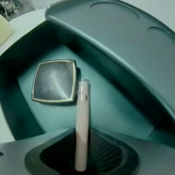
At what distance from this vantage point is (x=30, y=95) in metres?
0.125

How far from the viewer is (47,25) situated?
11.1 cm

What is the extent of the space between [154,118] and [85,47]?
5.00 inches

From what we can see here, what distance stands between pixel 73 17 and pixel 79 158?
0.195m

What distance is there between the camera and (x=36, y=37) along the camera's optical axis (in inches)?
4.46

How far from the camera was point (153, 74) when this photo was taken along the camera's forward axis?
0.065 metres

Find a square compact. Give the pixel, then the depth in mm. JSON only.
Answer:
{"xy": [54, 81], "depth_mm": 108}

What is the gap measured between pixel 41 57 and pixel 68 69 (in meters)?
0.081

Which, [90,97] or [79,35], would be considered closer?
[79,35]

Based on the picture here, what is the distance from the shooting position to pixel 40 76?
112 millimetres

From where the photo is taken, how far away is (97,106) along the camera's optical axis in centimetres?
11.8

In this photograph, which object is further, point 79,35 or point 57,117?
point 57,117

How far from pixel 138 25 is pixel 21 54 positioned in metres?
0.190

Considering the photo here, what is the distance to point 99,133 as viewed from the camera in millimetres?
89

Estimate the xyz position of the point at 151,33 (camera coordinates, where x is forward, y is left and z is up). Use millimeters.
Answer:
(84, -84, 70)

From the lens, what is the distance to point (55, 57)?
14.6cm

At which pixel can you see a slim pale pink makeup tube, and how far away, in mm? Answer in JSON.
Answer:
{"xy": [81, 113], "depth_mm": 112}

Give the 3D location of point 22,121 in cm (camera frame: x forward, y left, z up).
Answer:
(8.5, 8.3, -4.4)

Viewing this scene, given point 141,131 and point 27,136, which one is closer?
point 27,136
